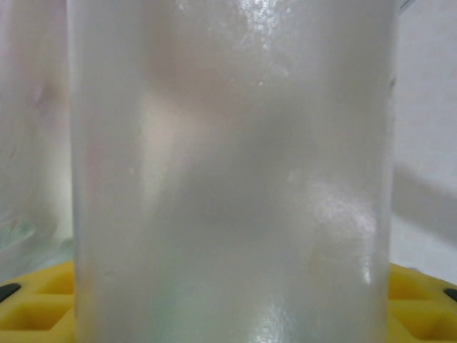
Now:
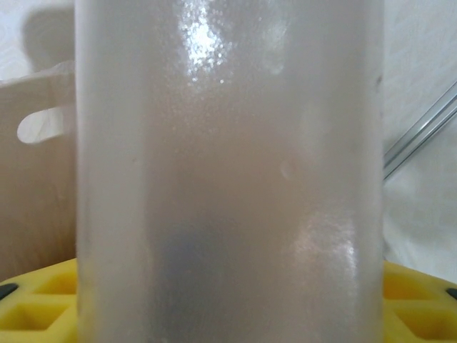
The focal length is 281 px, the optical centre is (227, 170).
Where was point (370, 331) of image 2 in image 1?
on the gripper
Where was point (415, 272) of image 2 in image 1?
on the gripper
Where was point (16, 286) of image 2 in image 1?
on the gripper
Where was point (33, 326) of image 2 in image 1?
on the gripper
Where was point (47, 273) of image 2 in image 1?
on the gripper
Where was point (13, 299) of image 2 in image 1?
on the gripper
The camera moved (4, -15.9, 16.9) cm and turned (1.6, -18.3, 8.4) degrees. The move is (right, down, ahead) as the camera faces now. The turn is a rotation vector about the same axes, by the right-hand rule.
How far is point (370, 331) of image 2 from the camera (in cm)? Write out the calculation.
Same point in image 1: it moves with the camera, so can't triangulate
Depth ≈ 5.5 cm
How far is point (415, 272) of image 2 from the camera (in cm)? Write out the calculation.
Same point in image 1: it moves with the camera, so can't triangulate
Depth ≈ 7.0 cm
